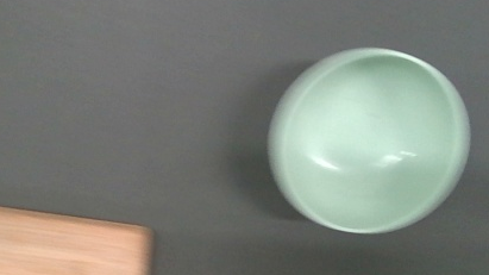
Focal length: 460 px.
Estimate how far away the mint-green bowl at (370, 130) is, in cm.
33.9
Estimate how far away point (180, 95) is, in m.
0.380
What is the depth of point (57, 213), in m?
0.413
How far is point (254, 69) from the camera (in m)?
0.372
